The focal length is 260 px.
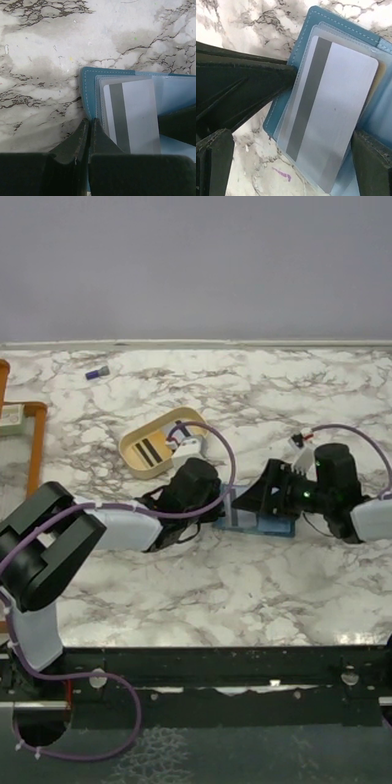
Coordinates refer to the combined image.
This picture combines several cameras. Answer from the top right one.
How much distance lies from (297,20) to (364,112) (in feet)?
0.316

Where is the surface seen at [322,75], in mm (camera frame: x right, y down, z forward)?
(18, -14, 159)

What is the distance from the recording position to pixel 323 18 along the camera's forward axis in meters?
0.169

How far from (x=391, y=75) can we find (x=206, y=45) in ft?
0.408

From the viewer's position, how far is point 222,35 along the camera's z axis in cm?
30.3

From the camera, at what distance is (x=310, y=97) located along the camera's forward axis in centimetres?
16.7

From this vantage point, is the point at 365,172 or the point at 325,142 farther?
the point at 325,142

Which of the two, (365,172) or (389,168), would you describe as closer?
(389,168)

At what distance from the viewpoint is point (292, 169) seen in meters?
0.209

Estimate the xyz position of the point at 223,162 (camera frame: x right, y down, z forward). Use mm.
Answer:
(-35, 32, 130)

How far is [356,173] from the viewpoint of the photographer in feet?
0.442

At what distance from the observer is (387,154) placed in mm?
99

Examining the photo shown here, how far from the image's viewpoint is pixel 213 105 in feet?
0.563

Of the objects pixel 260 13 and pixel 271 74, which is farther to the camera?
pixel 260 13

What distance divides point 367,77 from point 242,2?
0.179m

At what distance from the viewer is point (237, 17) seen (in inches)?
10.63

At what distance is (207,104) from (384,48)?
11.7cm
